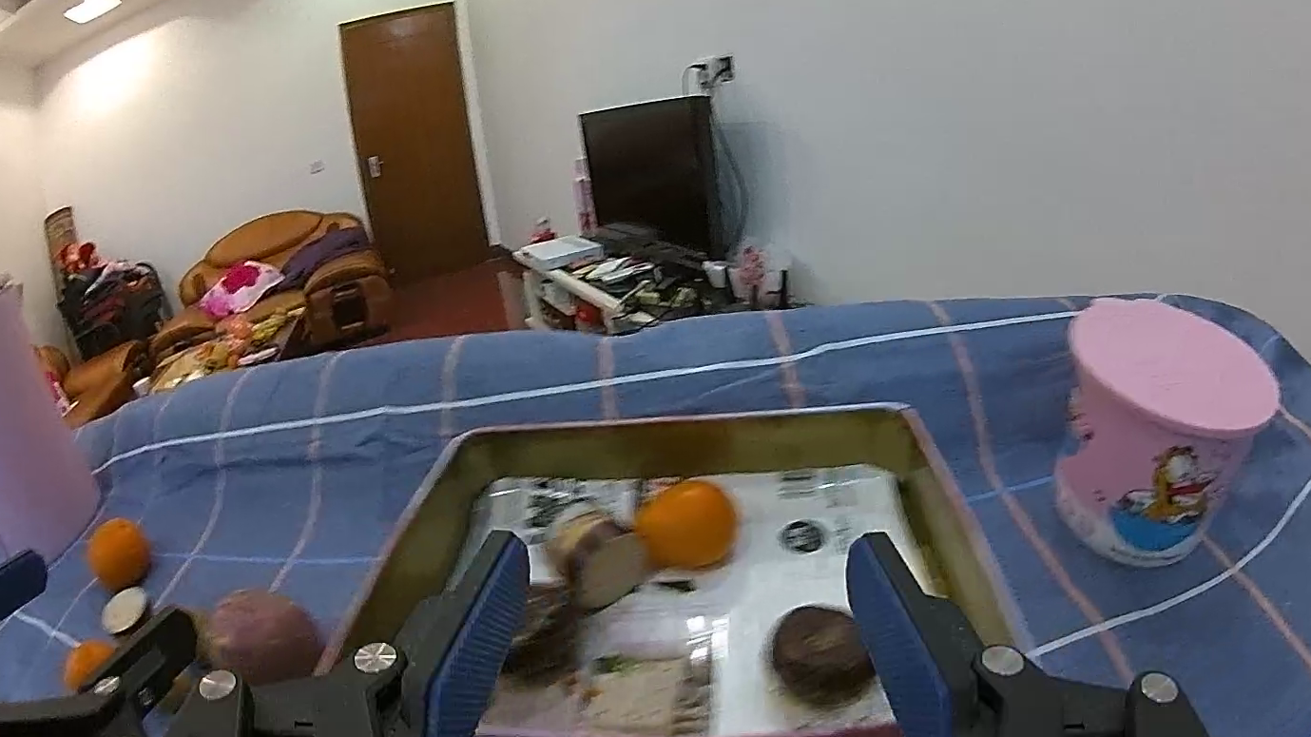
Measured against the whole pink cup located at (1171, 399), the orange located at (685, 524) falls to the left in the image.
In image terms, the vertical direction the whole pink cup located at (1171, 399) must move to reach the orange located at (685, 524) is down.
